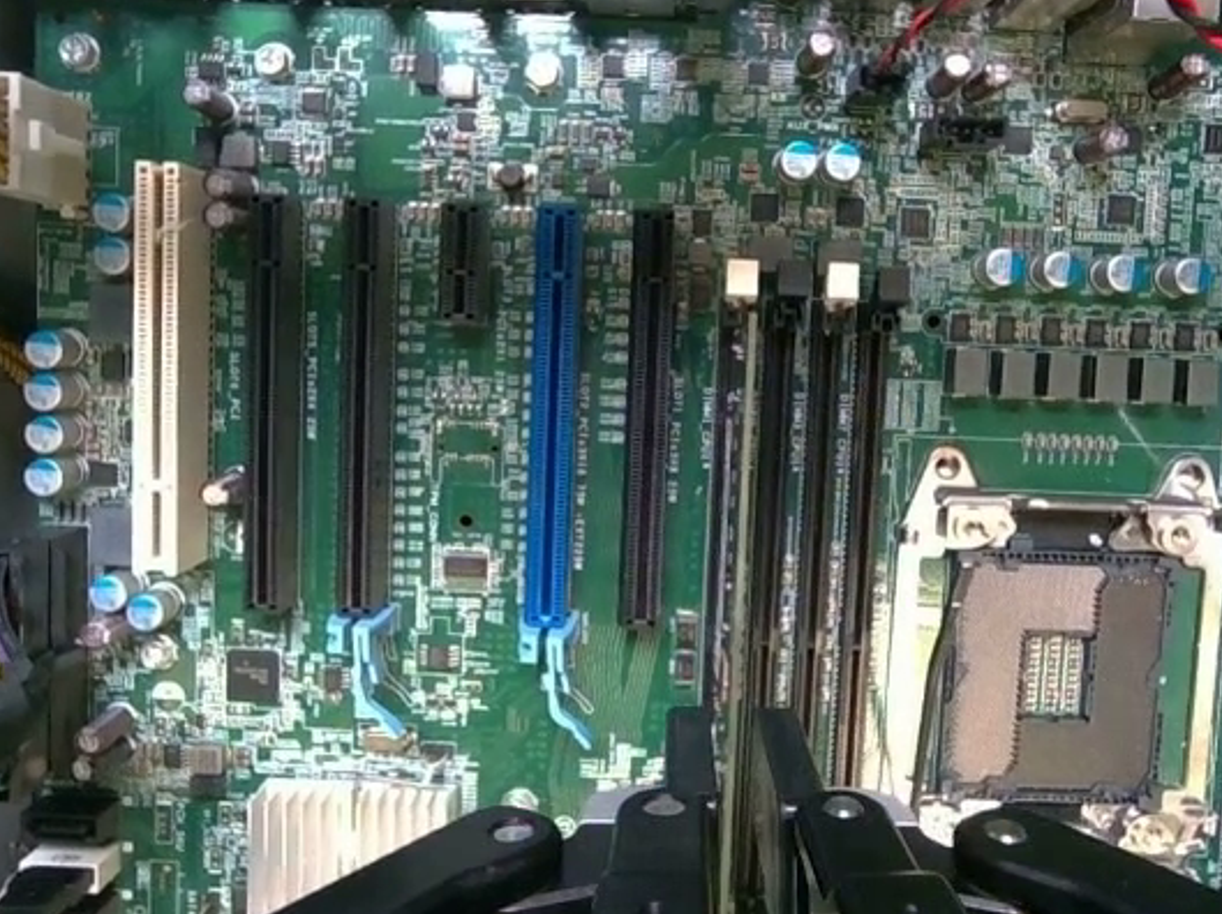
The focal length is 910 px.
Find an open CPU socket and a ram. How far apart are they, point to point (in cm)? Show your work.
Open CPU socket: pixel (1061, 638), depth ≈ 20.7 cm
Ram: pixel (738, 525), depth ≈ 20.3 cm
Gap in the image plane ≈ 7.9 cm
Depth gap = 20.7 − 20.3 = 0.4 cm
Total distance = √(gap in the image plane² + depth gap²) = √(7.9² + 0.4²) = 7.9 cm
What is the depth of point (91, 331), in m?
0.197
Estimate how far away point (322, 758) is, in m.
0.207
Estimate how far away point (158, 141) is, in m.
0.197
